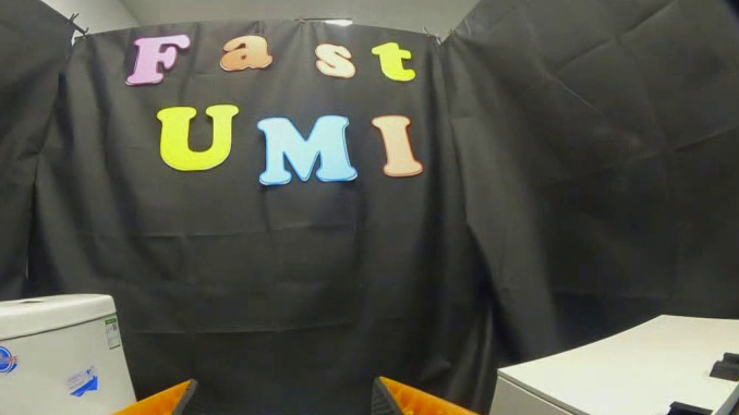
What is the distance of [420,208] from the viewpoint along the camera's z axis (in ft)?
4.507

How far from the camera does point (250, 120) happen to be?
134.0 centimetres

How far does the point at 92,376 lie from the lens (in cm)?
37.3

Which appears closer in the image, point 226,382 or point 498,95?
point 226,382

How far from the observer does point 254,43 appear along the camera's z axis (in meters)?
1.508

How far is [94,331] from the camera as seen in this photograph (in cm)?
42.3

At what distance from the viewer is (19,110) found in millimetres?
831

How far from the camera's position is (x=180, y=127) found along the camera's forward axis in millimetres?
1244

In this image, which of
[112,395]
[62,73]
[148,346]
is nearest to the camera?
[112,395]

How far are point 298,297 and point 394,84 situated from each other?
3.794 feet

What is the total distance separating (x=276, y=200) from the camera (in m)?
1.239

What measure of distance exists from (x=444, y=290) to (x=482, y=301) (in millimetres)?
156

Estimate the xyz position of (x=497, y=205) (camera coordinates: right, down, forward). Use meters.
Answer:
(0.451, -0.016, 1.198)

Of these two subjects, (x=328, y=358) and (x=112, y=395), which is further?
(x=328, y=358)

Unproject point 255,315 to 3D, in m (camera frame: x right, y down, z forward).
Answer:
(-0.365, 0.407, 1.078)

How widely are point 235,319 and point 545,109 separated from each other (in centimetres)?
130.5

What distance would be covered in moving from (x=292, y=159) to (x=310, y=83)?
17.95 inches
